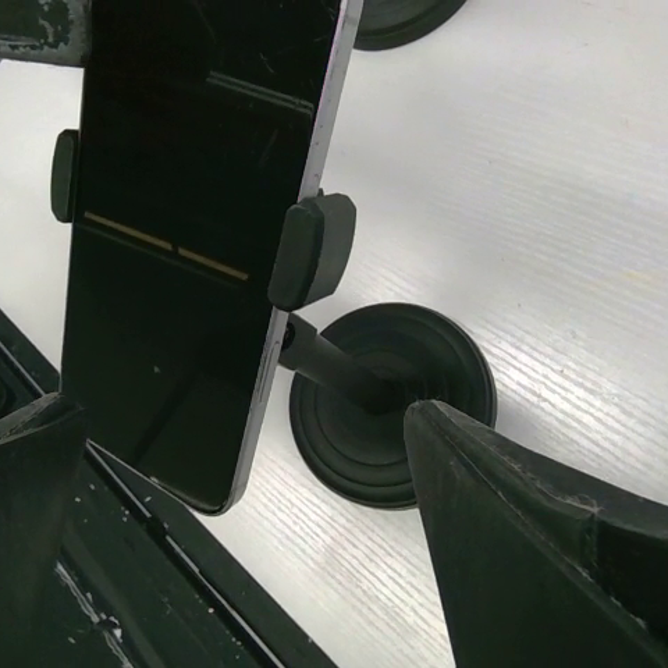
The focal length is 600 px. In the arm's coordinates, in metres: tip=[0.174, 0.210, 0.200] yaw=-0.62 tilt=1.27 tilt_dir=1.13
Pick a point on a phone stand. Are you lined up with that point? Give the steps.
Phone stand: at (391, 355)
Going straight down, the gripper lands at: (259, 411)
Error right in the image ≈ -0.014 m, after correcting for the viewing angle (in raw pixels, the point is right of the landing spot)
Error up in the image ≈ 0.066 m
Image right, in the arm's axes = (cos(yaw), sin(yaw)) = (cos(-0.62), sin(-0.62)) = (0.814, -0.581)
Image up, in the arm's axes = (-sin(yaw), cos(yaw)) = (0.581, 0.814)
Move = error right * image right + error up * image up = -0.014 * (0.814, -0.581) + 0.066 * (0.581, 0.814) = (0.027, 0.062) m
Goal = tip + move = (0.174, 0.210) + (0.027, 0.062) = (0.201, 0.272) m
Length of the move = sqrt(0.027^2 + 0.062^2) = 0.068 m
Lined up (within 0.02 m)? 0.068 >= 0.02, so no
